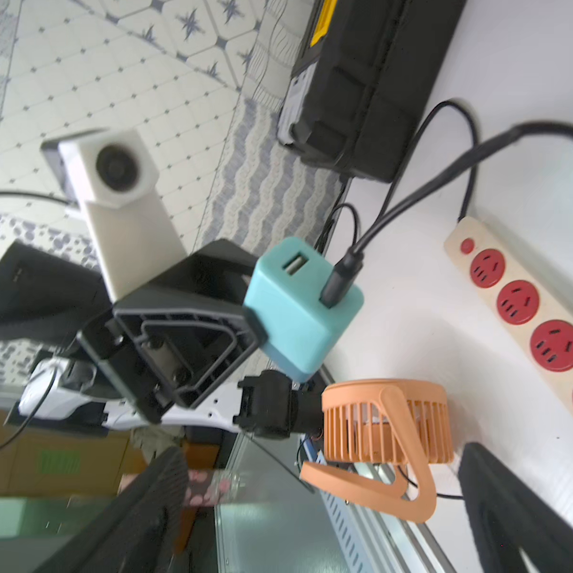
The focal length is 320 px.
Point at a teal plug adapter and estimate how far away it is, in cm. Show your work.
Position in the image: (303, 327)
Edges: (254, 271), (335, 342)
Span in pixels = √((335 - 254)² + (342 - 271)²) = 108 px
True span ≈ 4.3 cm
Distance from the camera = focal length × true span / span in pixels = 320 × 4.3 / 108 = 12.7 cm
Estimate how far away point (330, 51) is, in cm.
43.5
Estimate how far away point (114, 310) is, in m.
0.156
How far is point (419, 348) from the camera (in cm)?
40.5
